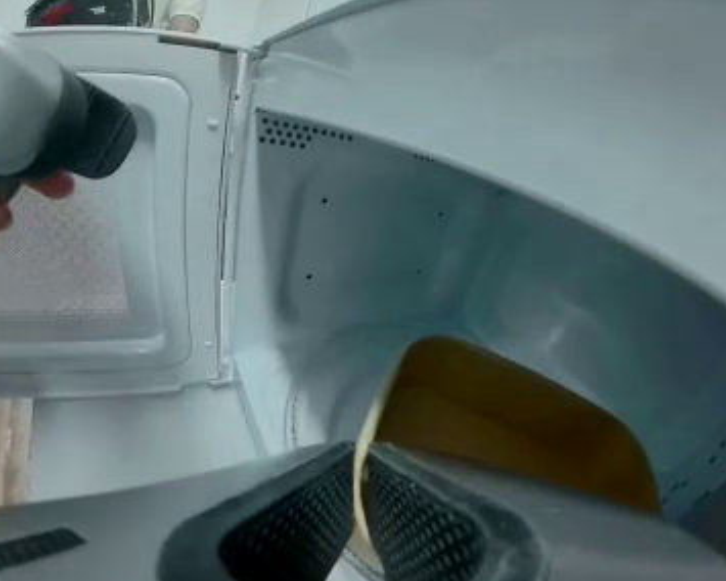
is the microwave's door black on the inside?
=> no, it's white
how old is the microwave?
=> can't tell from the photo
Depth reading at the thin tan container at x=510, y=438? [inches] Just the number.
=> 6.2
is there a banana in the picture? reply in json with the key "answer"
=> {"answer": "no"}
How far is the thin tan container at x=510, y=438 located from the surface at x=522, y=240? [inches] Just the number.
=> 8.5
